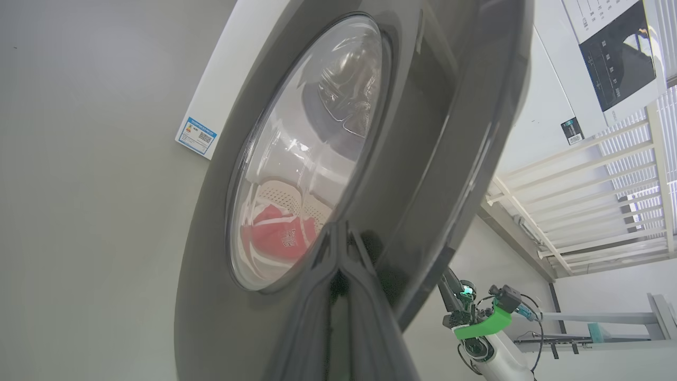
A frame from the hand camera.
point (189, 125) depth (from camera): 63 cm
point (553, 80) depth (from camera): 41 cm
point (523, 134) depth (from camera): 49 cm
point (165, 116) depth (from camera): 71 cm
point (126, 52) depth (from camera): 71 cm
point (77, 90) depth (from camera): 59 cm
